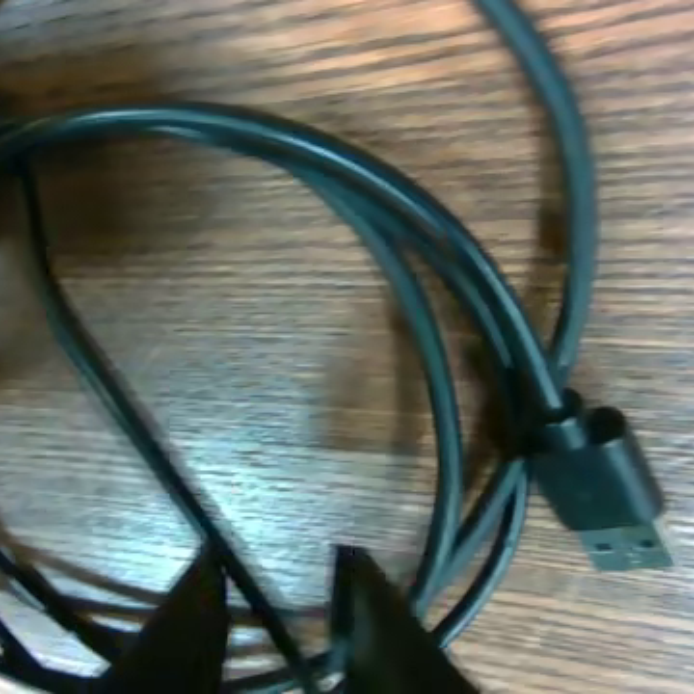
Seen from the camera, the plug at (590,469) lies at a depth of 9.0 centimeters.
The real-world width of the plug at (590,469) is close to 1.5 centimeters.
